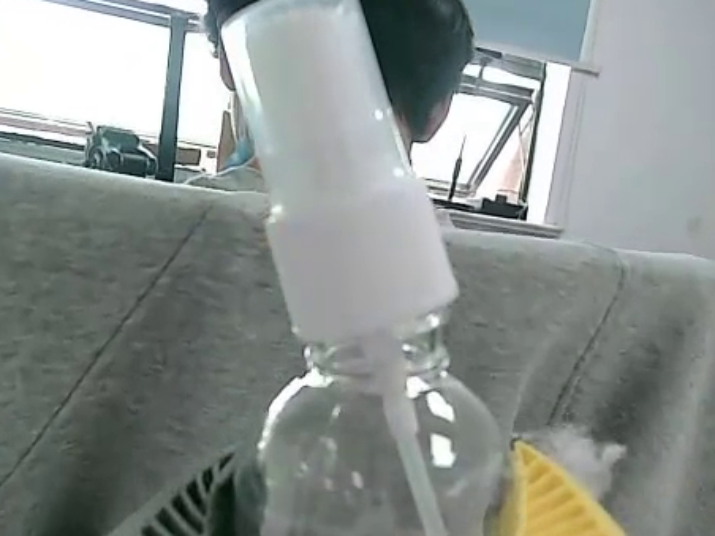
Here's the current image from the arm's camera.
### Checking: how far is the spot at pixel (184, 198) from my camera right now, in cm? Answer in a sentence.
The range from the camera to the spot at pixel (184, 198) is 32.9 centimeters.

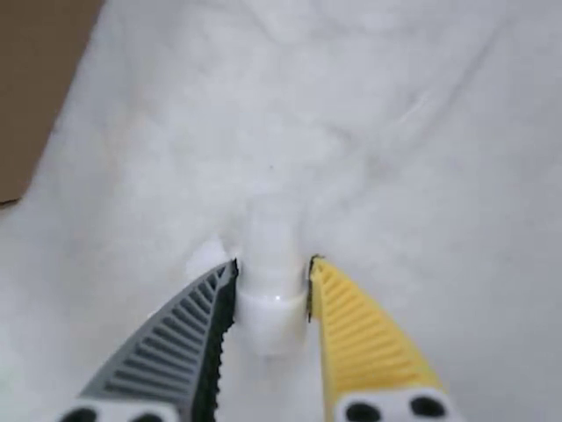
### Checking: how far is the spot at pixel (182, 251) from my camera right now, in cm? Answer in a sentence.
The range from the camera to the spot at pixel (182, 251) is 15.8 centimeters.

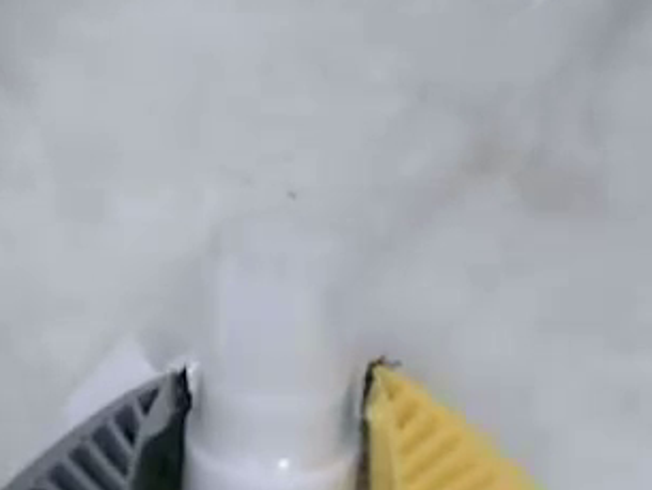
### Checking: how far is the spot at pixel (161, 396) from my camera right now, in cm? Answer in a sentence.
The range from the camera to the spot at pixel (161, 396) is 12.6 centimeters.

